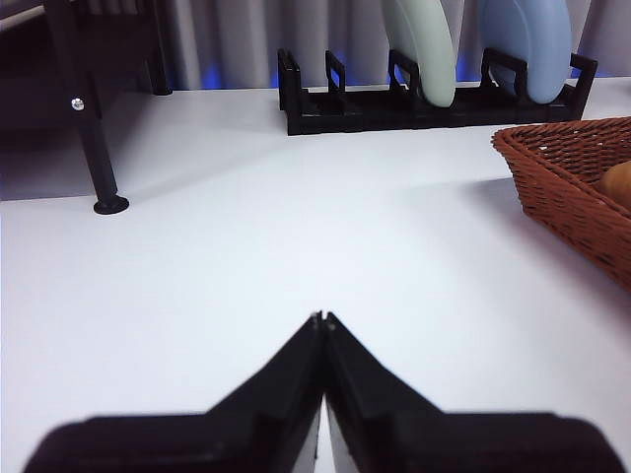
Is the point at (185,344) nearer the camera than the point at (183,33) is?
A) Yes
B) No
A
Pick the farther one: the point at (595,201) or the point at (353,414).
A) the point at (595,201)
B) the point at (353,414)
A
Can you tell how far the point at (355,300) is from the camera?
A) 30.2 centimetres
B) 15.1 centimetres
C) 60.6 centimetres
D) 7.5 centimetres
A
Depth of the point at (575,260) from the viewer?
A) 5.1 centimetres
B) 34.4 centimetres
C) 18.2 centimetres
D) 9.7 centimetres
B
